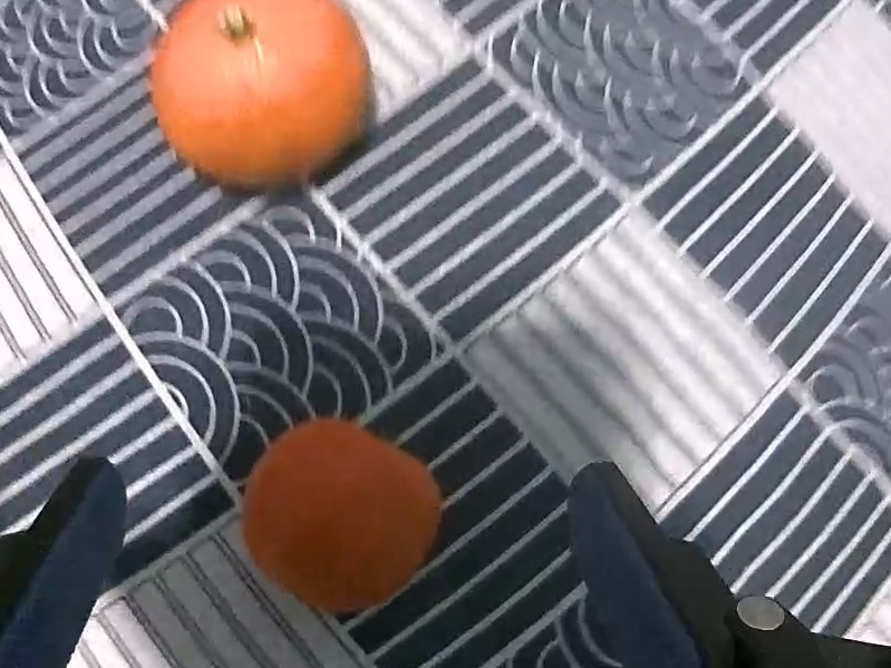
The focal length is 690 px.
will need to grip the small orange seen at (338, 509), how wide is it approximately 42 millimeters
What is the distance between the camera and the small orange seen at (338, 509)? approximately 141 millimeters
